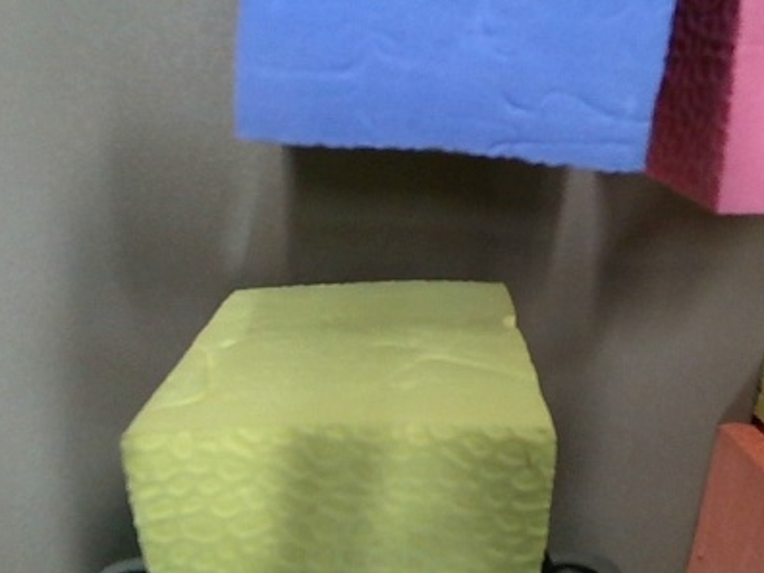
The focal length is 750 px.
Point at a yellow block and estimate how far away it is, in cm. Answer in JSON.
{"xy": [340, 460], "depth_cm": 10.1}
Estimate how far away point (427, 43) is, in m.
0.10
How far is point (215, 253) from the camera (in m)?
0.17
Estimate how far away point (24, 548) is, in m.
0.18
